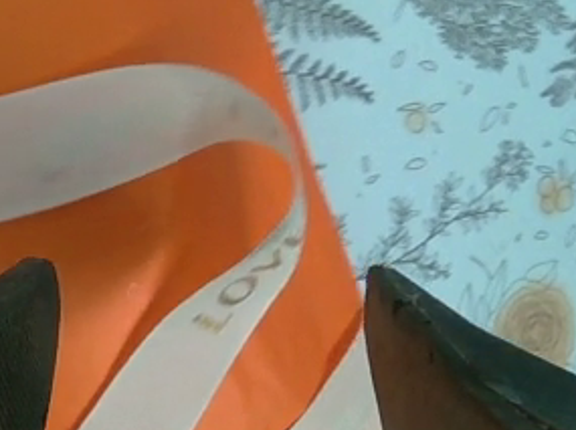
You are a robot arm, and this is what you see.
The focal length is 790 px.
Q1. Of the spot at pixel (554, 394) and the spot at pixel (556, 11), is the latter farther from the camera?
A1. yep

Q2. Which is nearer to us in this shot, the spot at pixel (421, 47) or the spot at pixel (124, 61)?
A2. spot at pixel (124, 61)

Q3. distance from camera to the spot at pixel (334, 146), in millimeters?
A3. 255

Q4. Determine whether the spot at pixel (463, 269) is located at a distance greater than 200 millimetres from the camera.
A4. yep

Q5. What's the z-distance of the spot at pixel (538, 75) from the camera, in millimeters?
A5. 295

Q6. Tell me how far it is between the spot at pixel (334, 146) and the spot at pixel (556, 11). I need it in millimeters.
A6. 108

